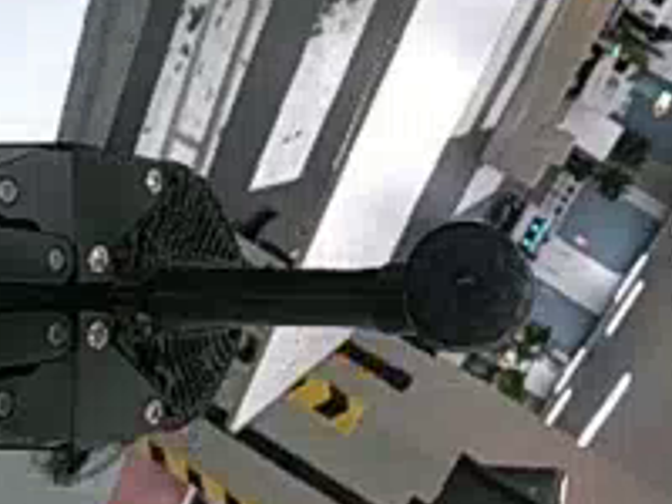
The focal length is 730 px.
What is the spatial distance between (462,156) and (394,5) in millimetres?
3174

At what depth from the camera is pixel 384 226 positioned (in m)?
1.668

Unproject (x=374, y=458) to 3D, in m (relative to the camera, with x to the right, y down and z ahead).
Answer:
(0.150, 0.782, 2.734)

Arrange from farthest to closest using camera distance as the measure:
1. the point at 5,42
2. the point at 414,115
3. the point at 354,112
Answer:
the point at 354,112
the point at 414,115
the point at 5,42

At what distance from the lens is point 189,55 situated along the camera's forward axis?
2.008m

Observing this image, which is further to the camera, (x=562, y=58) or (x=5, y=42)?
(x=562, y=58)

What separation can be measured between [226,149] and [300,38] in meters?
0.434

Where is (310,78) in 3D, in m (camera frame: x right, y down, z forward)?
(-0.073, -0.598, 2.623)

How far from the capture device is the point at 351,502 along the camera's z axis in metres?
1.833

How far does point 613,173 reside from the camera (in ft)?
44.625

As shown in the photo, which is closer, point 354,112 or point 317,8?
point 317,8

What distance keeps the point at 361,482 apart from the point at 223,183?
117.5 cm

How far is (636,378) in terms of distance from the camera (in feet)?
26.615

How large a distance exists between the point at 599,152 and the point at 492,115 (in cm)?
548.6

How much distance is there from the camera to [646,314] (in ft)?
32.444

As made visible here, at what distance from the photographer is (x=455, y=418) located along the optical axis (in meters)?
2.971

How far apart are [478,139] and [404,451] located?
399.9 centimetres

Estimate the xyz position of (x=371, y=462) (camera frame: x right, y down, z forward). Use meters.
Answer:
(0.137, 0.790, 2.718)

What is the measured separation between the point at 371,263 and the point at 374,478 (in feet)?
4.058

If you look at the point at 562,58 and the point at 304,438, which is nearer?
the point at 304,438

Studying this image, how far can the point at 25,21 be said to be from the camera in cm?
52.4

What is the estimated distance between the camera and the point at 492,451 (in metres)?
2.884

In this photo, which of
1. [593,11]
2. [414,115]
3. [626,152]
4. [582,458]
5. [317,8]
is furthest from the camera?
[626,152]
